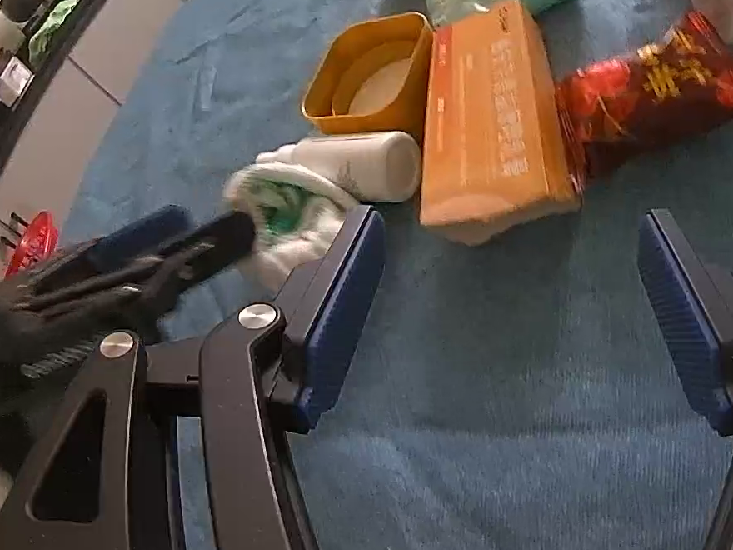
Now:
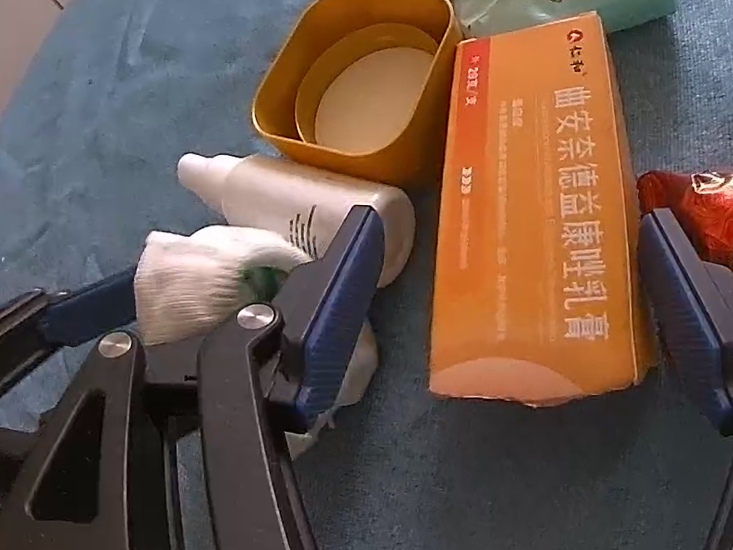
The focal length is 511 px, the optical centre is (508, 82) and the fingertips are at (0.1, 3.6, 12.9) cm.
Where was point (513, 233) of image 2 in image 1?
[469, 125]
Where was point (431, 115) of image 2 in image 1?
[420, 79]
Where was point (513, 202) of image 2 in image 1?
[468, 109]
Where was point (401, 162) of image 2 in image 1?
[404, 112]
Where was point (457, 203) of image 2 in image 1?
[435, 117]
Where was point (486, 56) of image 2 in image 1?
[449, 36]
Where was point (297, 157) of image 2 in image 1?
[335, 130]
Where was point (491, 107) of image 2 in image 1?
[454, 62]
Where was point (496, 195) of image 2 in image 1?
[458, 108]
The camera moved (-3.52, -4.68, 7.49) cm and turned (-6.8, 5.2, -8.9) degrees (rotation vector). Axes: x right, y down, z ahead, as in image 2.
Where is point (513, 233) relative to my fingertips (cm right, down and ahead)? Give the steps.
Match in image 1: (469, 125)
Lens distortion: small
With the camera's turn undone = (469, 125) rotated by (6.8, -5.2, 8.9) degrees = (421, 54)
Shift in y = 54 - 233 = -179 px
Pixels from centre = 54 - 82 = -28 px
Depth = (focal length * move down - pixels from centre * move ahead) / shift = (511 * (-4.68) - (-28) * 7.49) / (-179) = (-2391.48 - (-209.72)) / (-179) = -2181.76 / (-179) = 12.2 cm
Right of the camera = (x - centre x) * depth / focal length = (513 - 508) * 12.2 / 511 = 0.1 cm
Down from the camera = (y - centre y) * depth / focal length = (233 - 82) * 12.2 / 511 = 3.6 cm
From the fingertips = (right, down, depth) - fingertips = (0.1, 3.6, 12.2) - (0.1, 3.6, 12.9) = (0.0, 0.0, -0.7) cm
If I closed now, would that point be between the fingertips? yes
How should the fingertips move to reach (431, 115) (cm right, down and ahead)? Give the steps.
Match in image 1: (420, 79)
Lens distortion: small
With the camera's turn undone = (420, 79) rotated by (6.8, -5.2, 8.9) degrees = (377, 0)
Shift in y = 0 - 115 = -115 px
Pixels from centre = 0 - 82 = -82 px
Depth = (focal length * move down - pixels from centre * move ahead) / shift = (511 * (-4.68) - (-82) * 7.49) / (-115) = (-2391.48 - (-614.18)) / (-115) = -1777.3 / (-115) = 15.5 cm
Right of the camera = (x - centre x) * depth / focal length = (431 - 508) * 15.5 / 511 = -2.3 cm
Down from the camera = (y - centre y) * depth / focal length = (115 - 82) * 15.5 / 511 = 1.0 cm
From the fingertips = (right, down, depth) - fingertips = (-2.3, 1.0, 15.5) - (0.1, 3.6, 12.9) = (-2.4, -2.6, 2.6) cm
If I closed now, would that point be between the fingertips? no
